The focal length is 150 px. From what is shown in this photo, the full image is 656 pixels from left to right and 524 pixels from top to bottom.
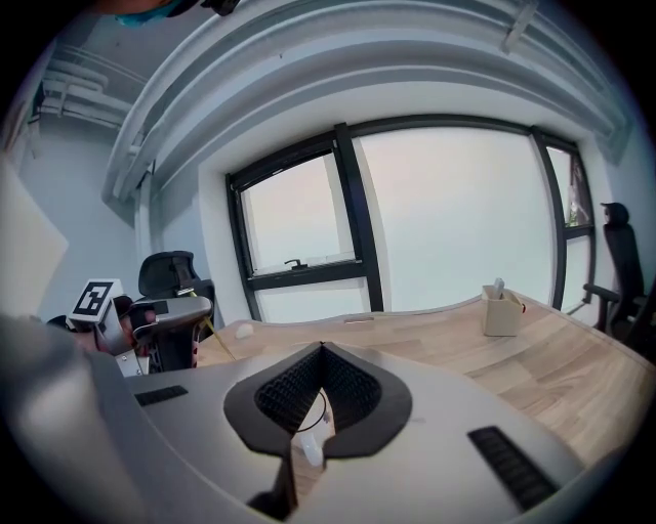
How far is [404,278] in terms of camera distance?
0.862 metres

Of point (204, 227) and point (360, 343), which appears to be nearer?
point (360, 343)

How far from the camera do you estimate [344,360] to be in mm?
80

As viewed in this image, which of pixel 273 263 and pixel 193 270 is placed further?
pixel 273 263

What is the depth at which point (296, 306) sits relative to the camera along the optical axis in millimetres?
1028

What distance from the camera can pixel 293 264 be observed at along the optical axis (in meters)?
0.988

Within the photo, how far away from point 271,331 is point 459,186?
4.130ft

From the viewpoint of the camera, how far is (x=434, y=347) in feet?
1.044

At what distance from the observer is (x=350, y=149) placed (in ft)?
2.426

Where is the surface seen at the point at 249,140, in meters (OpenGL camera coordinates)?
(-0.455, 0.716, -0.703)

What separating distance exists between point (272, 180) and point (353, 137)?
0.600 metres

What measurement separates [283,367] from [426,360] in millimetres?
369

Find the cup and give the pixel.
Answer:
(306, 435)

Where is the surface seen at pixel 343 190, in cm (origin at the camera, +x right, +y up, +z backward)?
(8.9, 41.1, -82.2)

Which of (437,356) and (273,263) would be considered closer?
(437,356)

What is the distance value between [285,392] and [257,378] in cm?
1.9

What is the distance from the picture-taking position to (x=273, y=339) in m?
0.524

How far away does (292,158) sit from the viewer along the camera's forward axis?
0.845 m
